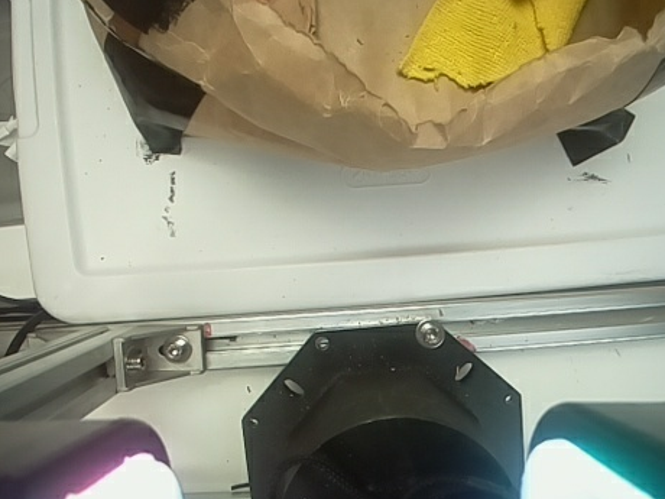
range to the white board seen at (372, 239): 25.7 cm.
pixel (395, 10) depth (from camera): 24.7 cm.
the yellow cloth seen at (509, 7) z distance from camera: 23.7 cm.
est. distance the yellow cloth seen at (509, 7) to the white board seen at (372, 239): 13.4 cm.
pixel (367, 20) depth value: 24.8 cm.
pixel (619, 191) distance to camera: 25.1 cm.
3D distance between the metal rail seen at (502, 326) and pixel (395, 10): 17.4 cm.
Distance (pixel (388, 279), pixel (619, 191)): 13.3 cm.
